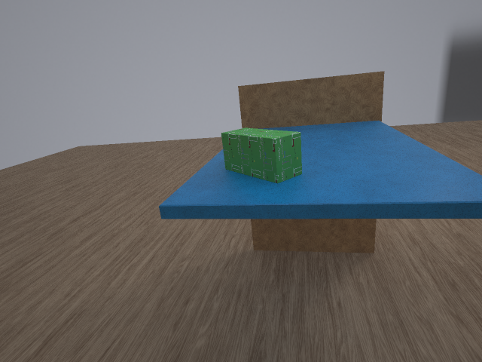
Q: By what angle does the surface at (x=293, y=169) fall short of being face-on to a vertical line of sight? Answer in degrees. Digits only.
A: 90
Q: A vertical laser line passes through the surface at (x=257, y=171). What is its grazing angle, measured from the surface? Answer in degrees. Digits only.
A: 0
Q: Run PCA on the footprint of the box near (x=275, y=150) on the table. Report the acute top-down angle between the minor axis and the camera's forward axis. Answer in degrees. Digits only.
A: 52
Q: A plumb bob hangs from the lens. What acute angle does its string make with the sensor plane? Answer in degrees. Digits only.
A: 18
